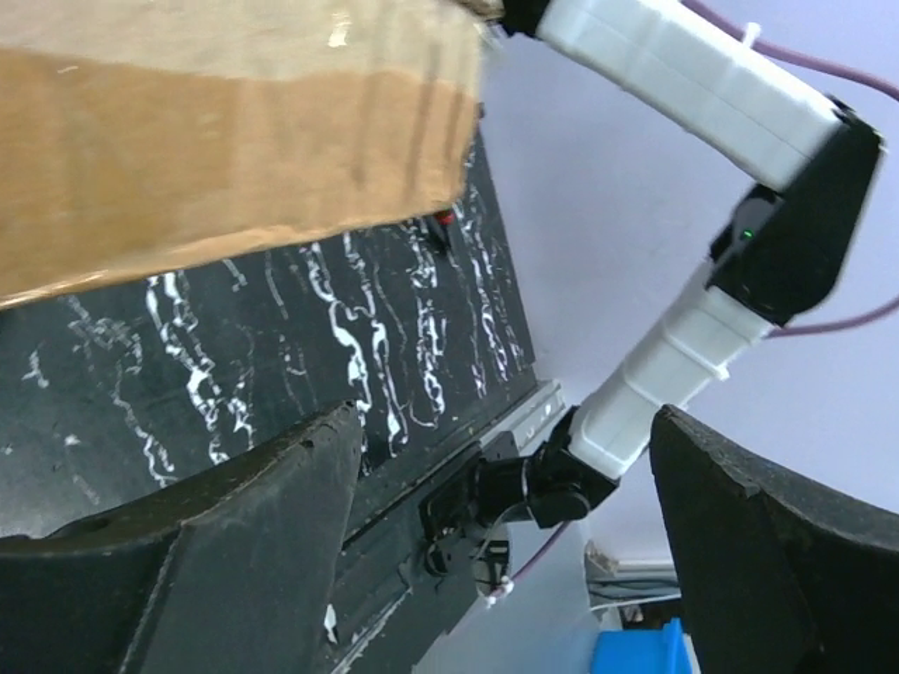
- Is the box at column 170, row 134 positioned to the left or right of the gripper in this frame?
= left
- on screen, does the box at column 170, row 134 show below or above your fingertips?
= above
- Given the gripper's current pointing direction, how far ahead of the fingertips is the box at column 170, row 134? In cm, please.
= 1.8
